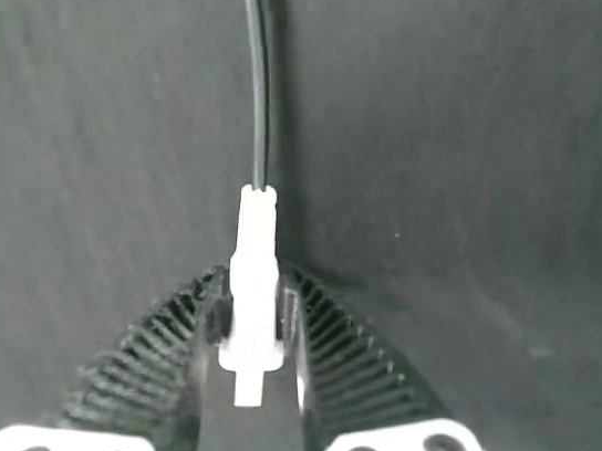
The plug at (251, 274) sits 11.2 cm from the camera.
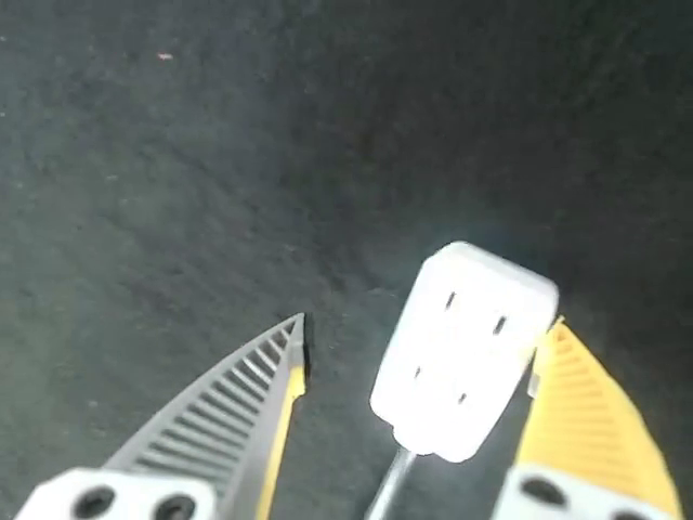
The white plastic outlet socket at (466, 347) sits 11.9 cm from the camera.
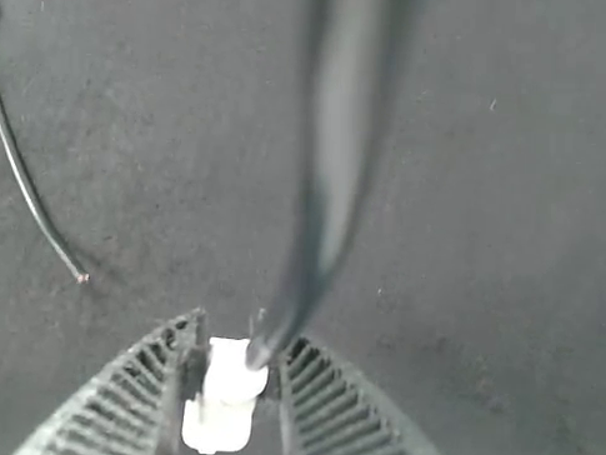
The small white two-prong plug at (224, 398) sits 11.4 cm from the camera.
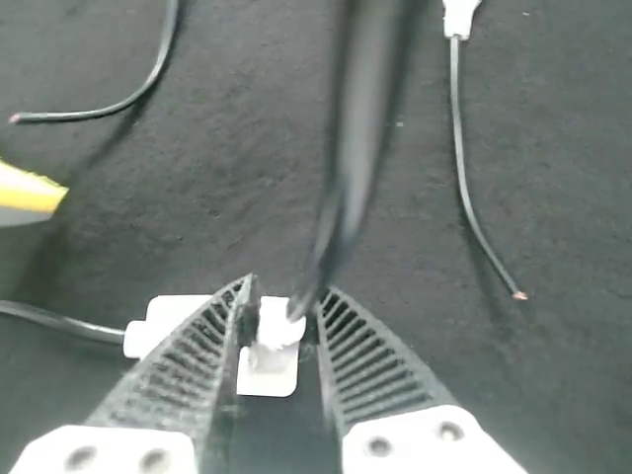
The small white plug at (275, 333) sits 11.8 cm from the camera.
